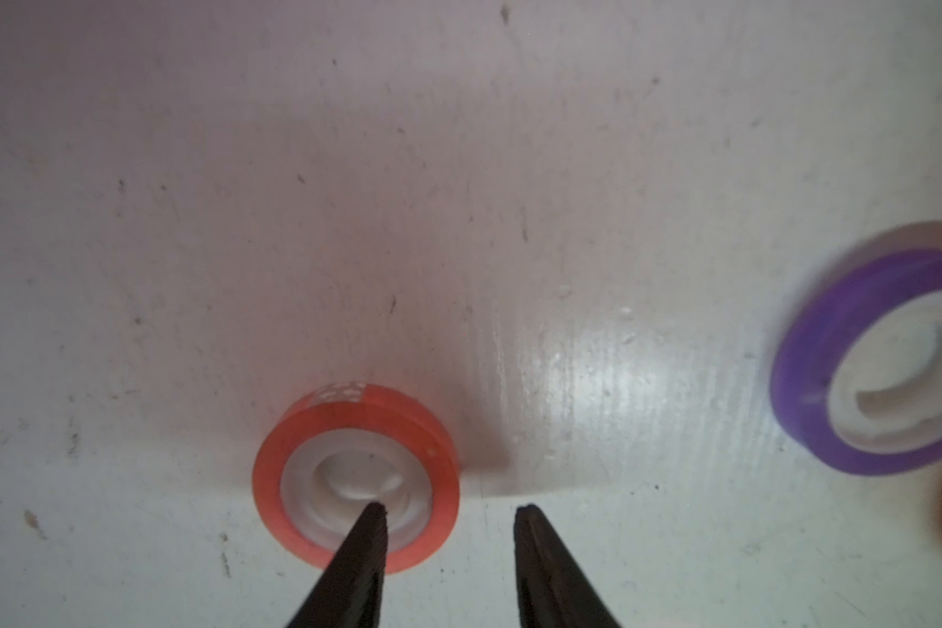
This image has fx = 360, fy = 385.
**Give the horizontal direction the purple roll at <813, 405> has to move in to be centred in the image.**
left

**Horizontally in the photo, is the path from the orange tape roll at <355, 445> to the purple roll at <813, 405> to the right or to the left?**
right

